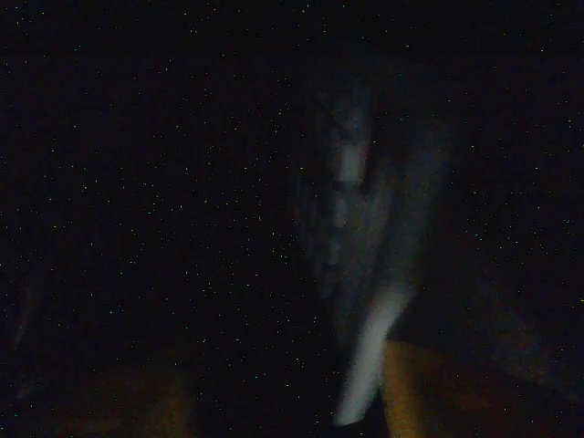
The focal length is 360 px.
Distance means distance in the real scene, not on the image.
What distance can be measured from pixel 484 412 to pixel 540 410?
10 millimetres

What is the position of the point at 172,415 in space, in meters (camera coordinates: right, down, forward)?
(-0.023, 0.037, 0.069)

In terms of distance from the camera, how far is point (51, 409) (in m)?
0.06

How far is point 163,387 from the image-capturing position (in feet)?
0.22

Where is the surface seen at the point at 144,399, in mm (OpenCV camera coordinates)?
(-27, 32, 65)

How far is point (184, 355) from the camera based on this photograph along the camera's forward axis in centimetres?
8.1

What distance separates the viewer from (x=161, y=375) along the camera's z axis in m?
0.07

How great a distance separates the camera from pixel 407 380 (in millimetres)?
73

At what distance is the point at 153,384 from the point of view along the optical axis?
0.226 ft

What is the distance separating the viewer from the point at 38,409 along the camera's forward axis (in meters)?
0.06

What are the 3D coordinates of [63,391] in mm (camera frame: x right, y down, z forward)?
(-43, 31, 66)

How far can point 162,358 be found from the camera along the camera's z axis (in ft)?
0.26

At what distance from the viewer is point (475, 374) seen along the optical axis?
0.07 metres
